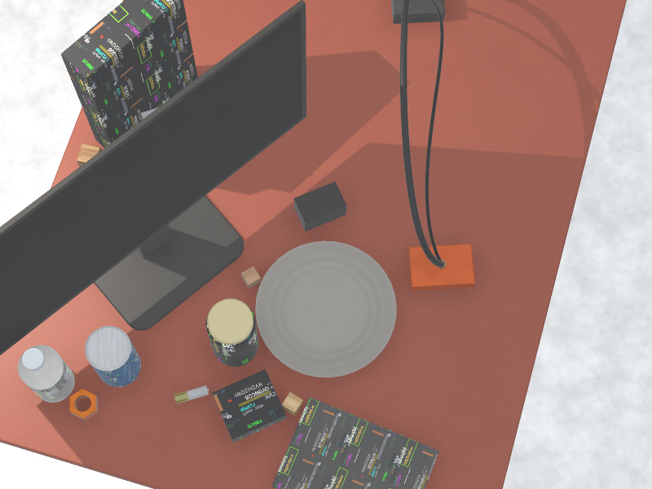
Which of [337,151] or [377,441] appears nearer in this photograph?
[377,441]

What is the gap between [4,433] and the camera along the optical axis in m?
1.962

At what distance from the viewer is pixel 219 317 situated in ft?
6.118

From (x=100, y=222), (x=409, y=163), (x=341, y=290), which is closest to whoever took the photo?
(x=100, y=222)

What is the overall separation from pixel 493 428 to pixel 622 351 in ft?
3.309

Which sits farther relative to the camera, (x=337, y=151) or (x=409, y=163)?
(x=337, y=151)

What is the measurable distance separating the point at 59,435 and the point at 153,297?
0.249 metres

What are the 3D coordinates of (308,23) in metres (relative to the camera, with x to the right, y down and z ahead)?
(-0.029, -0.364, 2.173)

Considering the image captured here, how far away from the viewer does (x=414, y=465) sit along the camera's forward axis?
1.939m

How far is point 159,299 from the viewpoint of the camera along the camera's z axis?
6.616 feet

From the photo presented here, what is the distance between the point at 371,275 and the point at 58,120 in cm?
127.7

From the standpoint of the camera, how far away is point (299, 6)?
1.668 meters

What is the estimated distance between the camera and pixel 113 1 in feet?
10.315

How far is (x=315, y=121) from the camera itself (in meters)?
2.120

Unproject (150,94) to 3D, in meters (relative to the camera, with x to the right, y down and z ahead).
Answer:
(-0.266, -0.228, 2.000)

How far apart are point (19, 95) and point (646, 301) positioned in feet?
4.941

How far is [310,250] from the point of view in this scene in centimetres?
203.6

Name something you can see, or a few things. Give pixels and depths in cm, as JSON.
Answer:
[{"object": "box", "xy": [130, 64], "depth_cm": 187.4}, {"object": "bottle", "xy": [46, 373], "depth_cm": 185.7}]
